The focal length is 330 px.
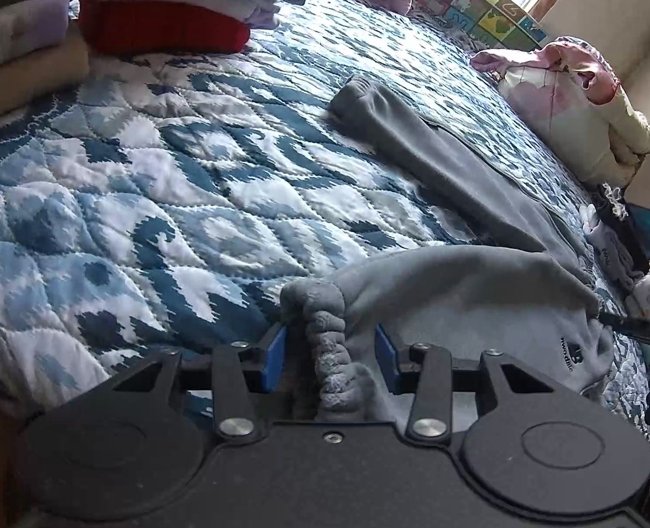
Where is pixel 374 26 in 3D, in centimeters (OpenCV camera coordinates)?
(12.6, -62.4, 69.0)

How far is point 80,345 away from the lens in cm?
12.0

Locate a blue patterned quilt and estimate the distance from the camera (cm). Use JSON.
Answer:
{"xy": [156, 202], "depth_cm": 17.6}

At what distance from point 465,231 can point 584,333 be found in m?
0.21

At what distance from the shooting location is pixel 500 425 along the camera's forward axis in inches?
2.19

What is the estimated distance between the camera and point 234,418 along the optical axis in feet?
0.21

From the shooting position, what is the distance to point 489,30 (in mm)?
1249

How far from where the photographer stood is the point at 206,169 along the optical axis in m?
0.20

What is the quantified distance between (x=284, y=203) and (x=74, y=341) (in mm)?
155

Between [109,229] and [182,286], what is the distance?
56mm

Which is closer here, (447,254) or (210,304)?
(210,304)

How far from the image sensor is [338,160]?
26.5 centimetres

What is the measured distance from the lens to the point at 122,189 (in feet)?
0.55

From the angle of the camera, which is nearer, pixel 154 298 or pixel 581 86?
pixel 154 298

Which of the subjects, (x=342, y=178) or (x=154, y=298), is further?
(x=342, y=178)

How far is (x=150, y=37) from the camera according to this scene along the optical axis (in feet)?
0.77

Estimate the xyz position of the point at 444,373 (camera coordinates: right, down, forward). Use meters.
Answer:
(0.033, 0.030, 0.082)

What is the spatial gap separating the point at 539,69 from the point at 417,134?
0.93 meters
